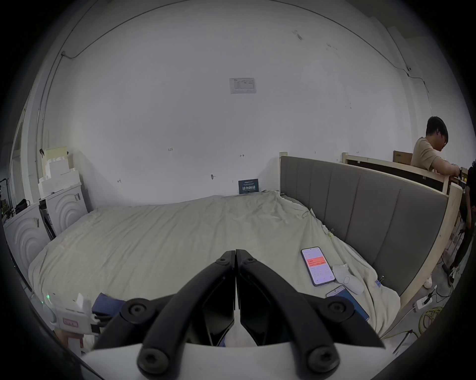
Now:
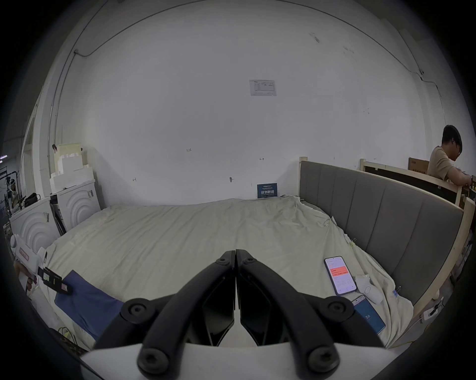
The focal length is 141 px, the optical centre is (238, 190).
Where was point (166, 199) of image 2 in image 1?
[150, 199]
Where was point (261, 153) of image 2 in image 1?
[241, 149]
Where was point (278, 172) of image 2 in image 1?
[259, 168]
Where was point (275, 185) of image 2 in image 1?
[256, 180]
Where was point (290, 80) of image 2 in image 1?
[270, 78]
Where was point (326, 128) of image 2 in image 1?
[306, 124]
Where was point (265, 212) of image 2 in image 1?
[245, 207]
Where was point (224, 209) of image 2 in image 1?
[205, 206]
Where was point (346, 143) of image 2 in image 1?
[328, 137]
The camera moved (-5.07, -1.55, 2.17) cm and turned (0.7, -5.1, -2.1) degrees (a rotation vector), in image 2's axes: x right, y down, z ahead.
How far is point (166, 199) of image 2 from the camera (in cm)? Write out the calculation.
Same point in image 1: (150, 199)
Lens distortion: too large to triangulate
Depth by eye ≈ 121.8 cm
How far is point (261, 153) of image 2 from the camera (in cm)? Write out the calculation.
Same point in image 1: (241, 149)
Lens distortion: small
Corrected for the turn = (241, 149) rotated by (-0.7, 5.1, 2.1) degrees = (255, 151)
Parallax in x = 255 - 261 = -6 px, too small to triangulate
Depth by eye ≈ 113.9 cm
